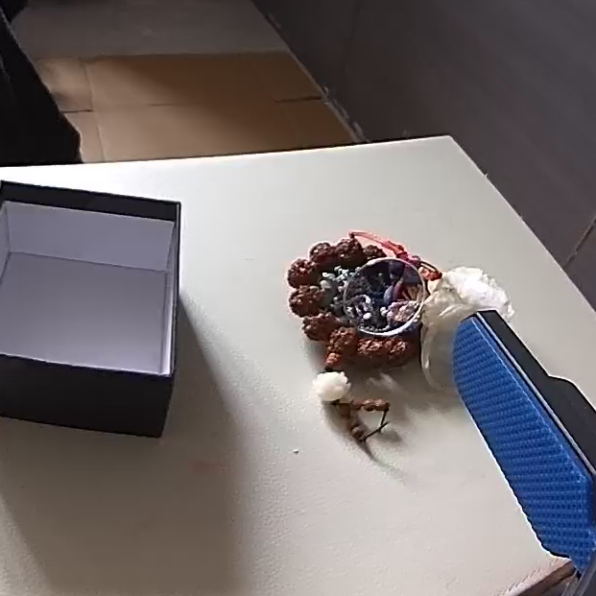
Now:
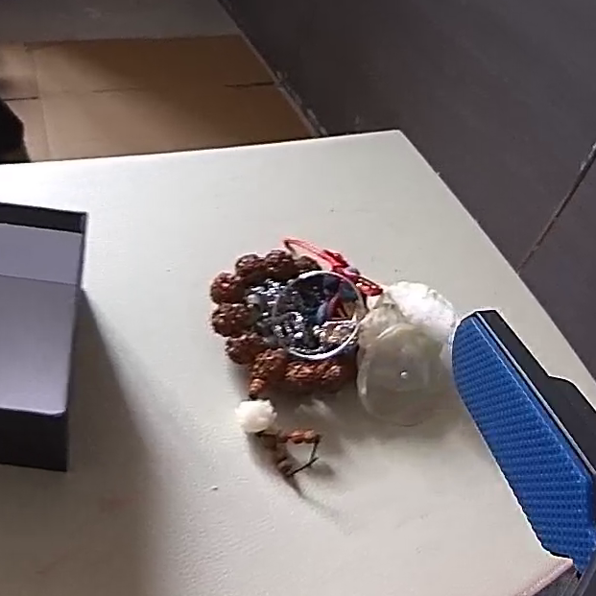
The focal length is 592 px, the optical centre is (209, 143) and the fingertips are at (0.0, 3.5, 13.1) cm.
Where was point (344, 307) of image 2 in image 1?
[408, 290]
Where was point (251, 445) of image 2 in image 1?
[328, 413]
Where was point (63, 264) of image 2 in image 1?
[156, 250]
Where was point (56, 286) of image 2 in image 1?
[145, 271]
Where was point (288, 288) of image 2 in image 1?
[356, 274]
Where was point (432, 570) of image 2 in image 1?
[490, 527]
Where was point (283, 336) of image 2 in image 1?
[354, 316]
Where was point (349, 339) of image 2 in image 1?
[414, 318]
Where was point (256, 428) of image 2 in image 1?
[332, 397]
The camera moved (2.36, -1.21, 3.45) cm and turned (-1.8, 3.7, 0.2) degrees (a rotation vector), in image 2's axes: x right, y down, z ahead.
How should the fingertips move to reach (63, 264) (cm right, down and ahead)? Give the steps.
In image 1: (156, 250)
Lens distortion: small
Without the rotation = (156, 250) rotated by (1.8, -3.7, -0.2) degrees = (118, 232)
Parallax in x = 118 − 63 = 55 px
Pixels from centre = 118 − 209 = -91 px
Depth = (focal length × move right − pixels from centre × move ahead) ÷ parallax = (592 × 2.36 − (-91) × 3.45) ÷ 55 = (1397.12 − (-313.95)) ÷ 55 = 1711.07 ÷ 55 = 31.1 cm
Right of the camera ≈ -7.9 cm
Down from the camera ≈ 6.6 cm
From the fingertips = (right, down, depth) − fingertips = (-7.9, 6.6, 31.1) − (0.0, 3.5, 13.1) = (-7.9, 3.1, 18.0) cm
Between the fingers? no
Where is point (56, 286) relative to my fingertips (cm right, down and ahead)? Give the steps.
In image 1: (145, 271)
Lens distortion: too large to triangulate
Depth by eye ≈ 31.0 cm
Right of the camera ≈ -8.4 cm
Down from the camera ≈ 7.8 cm
From the fingertips = (right, down, depth) − fingertips = (-8.4, 7.8, 31.0) − (0.0, 3.5, 13.1) = (-8.4, 4.3, 17.9) cm
Between the fingers? no
